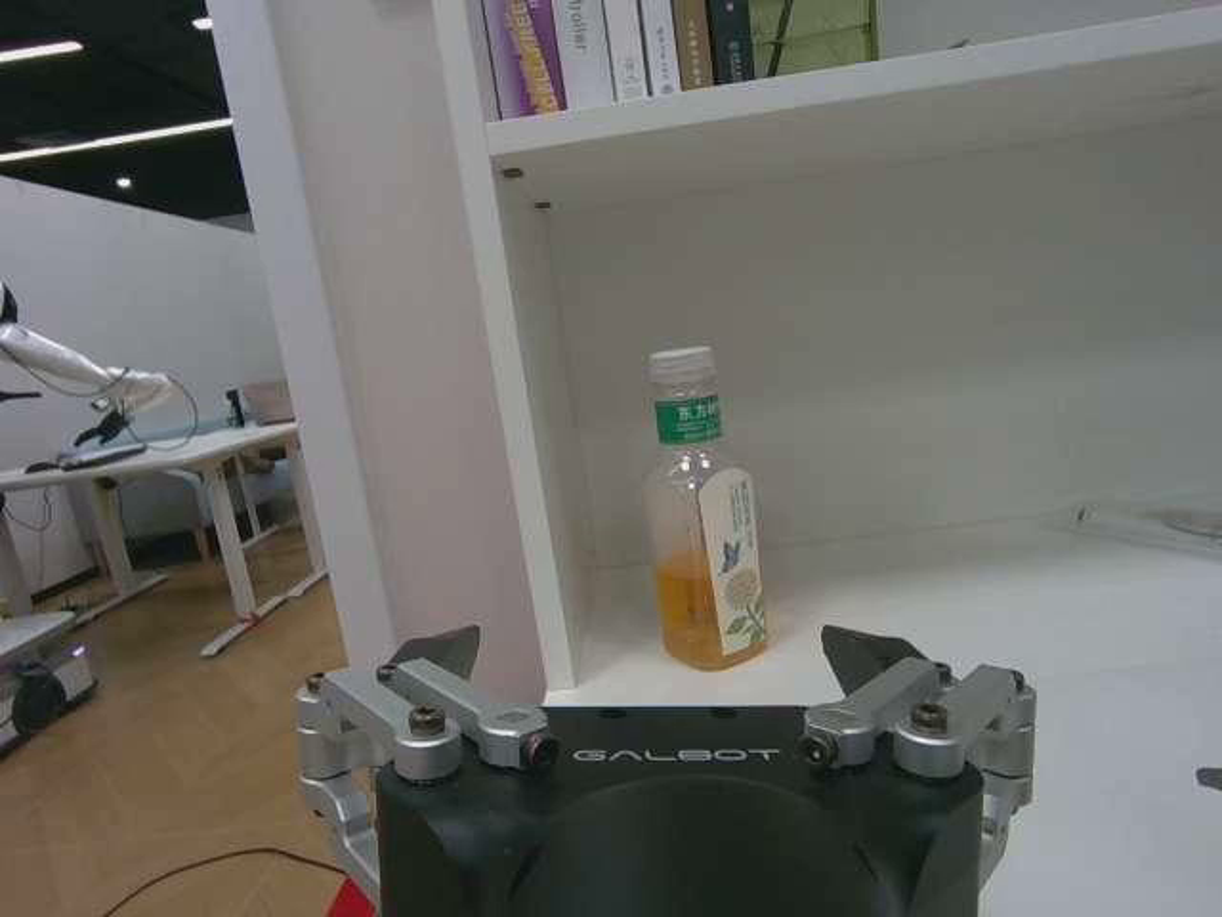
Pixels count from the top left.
<question>How wide must the gripper open to fit around the bottle @ (697,495), in cm?</question>
<answer>7cm</answer>
<question>Guess how far the bottle @ (697,495) is from the lens. Give it in cm.</question>
<answer>46cm</answer>
<question>How long is it, the bottle @ (697,495), in cm?</question>
<answer>20cm</answer>
